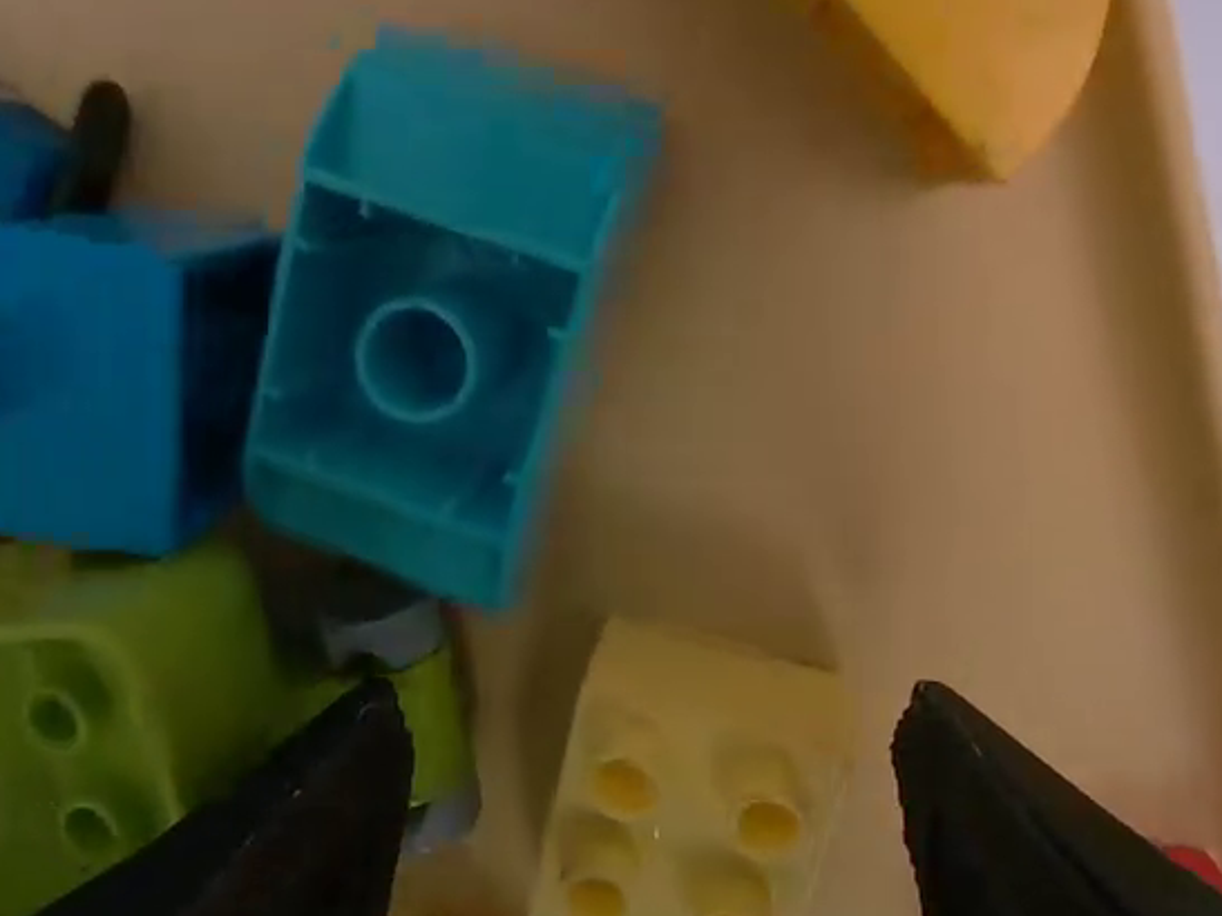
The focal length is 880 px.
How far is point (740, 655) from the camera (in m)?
0.111
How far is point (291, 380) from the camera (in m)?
0.093
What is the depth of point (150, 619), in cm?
8.4
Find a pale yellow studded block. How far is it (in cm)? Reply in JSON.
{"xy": [682, 798], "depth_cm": 10.0}
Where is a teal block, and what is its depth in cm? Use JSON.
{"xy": [436, 307], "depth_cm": 8.9}
